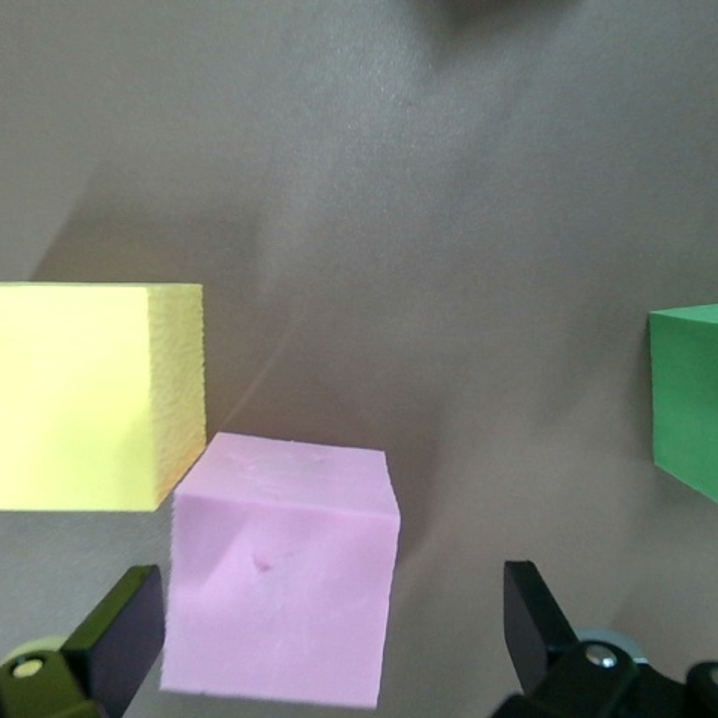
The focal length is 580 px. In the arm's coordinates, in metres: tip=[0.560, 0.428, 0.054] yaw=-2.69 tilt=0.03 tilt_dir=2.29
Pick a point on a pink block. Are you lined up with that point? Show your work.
Pink block: pixel (283, 524)
Where the gripper would land: (333, 572)
Offset right in the picture ≈ -0.013 m
Offset up in the picture ≈ 0.017 m
Picture right, in the arm's axes = (cos(yaw), sin(yaw)) = (cos(-2.69), sin(-2.69)) = (-0.900, -0.436)
Picture up, in the arm's axes = (-sin(yaw), cos(yaw)) = (0.436, -0.900)
Move = offset right · picture right + offset up · picture up = -0.013 · (-0.900, -0.436) + 0.017 · (0.436, -0.900) = (0.019, -0.010) m
New position = tip + move = (0.560, 0.428) + (0.019, -0.010) = (0.579, 0.418) m
Length of the move = √(0.019² + (-0.010)²) = 0.021 m
Lined up (within 0.02 m)? 0.021 ≥ 0.02, so no
